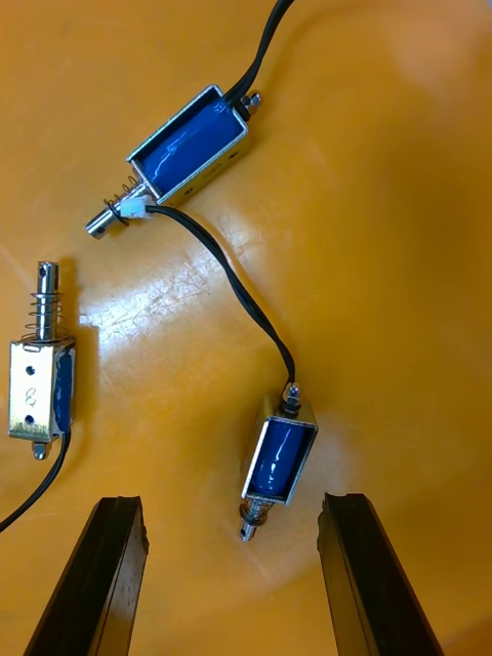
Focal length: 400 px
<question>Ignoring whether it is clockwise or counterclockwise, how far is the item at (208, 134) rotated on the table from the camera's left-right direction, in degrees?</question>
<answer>36°</answer>
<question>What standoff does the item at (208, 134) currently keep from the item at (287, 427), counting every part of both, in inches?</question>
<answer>2.3 in</answer>
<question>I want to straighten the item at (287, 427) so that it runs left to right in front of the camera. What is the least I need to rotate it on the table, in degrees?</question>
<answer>75°</answer>
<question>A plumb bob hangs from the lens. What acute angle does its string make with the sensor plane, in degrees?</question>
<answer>77°</answer>
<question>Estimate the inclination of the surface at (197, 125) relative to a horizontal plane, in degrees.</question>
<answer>10°</answer>
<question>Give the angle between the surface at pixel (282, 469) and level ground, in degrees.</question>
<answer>10°</answer>
